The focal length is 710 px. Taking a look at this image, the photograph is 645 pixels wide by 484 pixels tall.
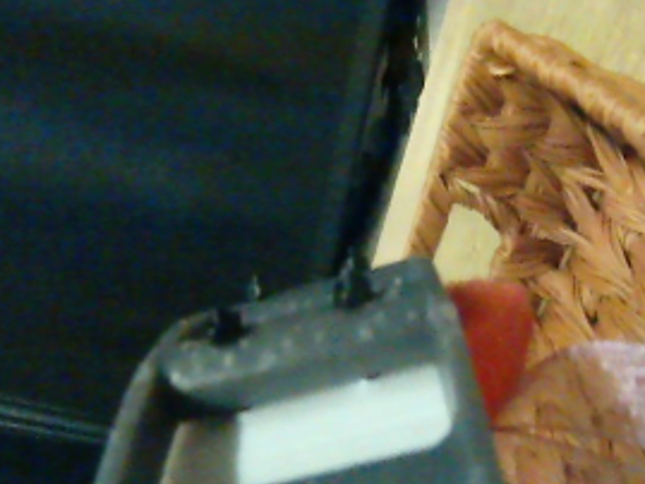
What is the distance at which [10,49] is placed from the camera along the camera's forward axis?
57.8 cm

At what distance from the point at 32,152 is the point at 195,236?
0.158 meters

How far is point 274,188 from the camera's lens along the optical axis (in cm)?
65.1

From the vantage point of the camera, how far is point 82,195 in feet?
2.027

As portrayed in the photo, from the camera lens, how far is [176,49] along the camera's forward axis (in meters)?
0.604

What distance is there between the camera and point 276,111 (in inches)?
24.96

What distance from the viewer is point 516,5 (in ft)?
1.415

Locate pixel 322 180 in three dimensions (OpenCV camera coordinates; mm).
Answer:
(-11, -59, 658)

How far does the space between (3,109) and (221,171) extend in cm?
19.0

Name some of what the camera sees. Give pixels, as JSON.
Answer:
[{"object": "toy", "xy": [495, 341]}]

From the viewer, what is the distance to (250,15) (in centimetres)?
61.0

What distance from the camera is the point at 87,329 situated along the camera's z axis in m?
0.646

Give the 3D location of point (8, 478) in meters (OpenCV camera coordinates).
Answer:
(-0.305, 0.223, 0.620)

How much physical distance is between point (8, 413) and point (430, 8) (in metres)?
0.552

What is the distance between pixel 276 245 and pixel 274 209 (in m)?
0.036
